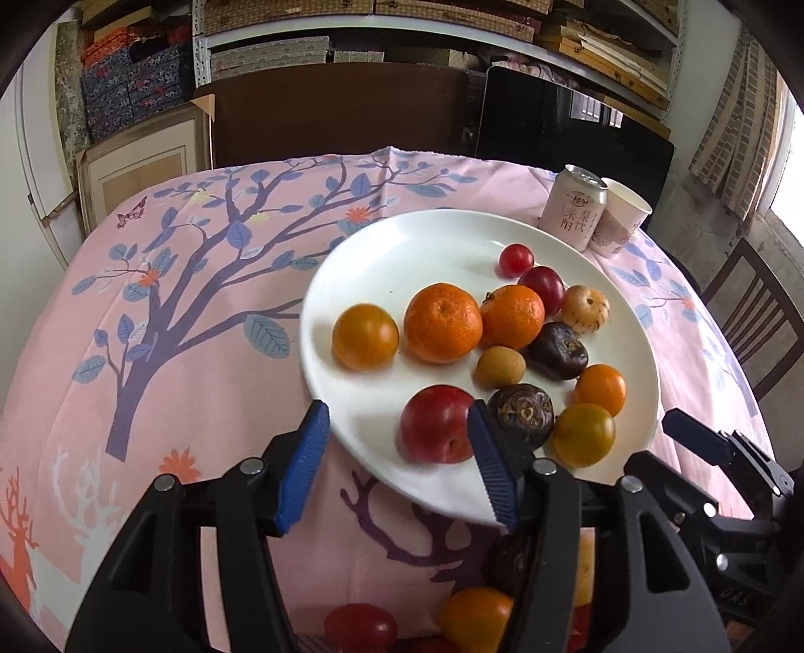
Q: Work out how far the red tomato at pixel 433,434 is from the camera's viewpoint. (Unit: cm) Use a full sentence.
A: From where the picture was taken, the red tomato at pixel 433,434 is about 12.9 centimetres away.
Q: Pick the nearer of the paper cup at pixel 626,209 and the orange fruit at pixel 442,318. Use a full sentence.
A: Weighing the paper cup at pixel 626,209 against the orange fruit at pixel 442,318 for camera distance, the nearer is the orange fruit.
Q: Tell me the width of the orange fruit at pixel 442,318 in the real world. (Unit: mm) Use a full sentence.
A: Edge to edge, the orange fruit at pixel 442,318 spans 45 millimetres.
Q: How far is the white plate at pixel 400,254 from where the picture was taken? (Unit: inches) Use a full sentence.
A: The estimated depth of the white plate at pixel 400,254 from the camera is 9.7 inches.
